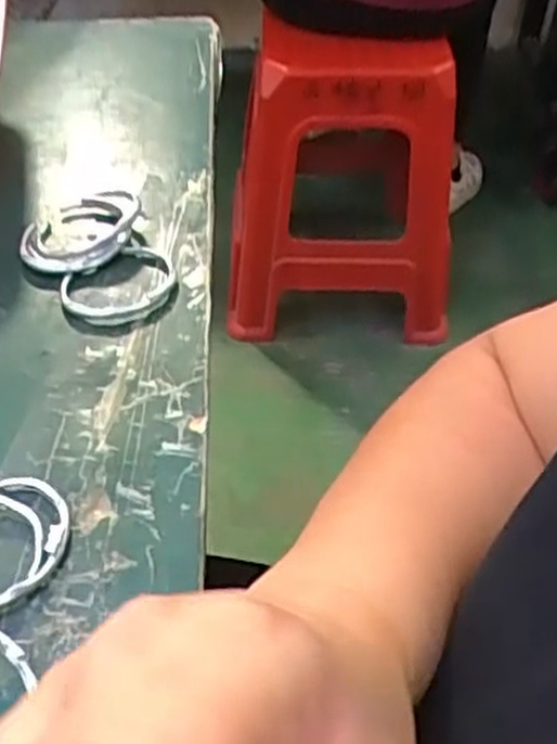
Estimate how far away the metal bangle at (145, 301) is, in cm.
48.5
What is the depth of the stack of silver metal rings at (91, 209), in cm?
51.2
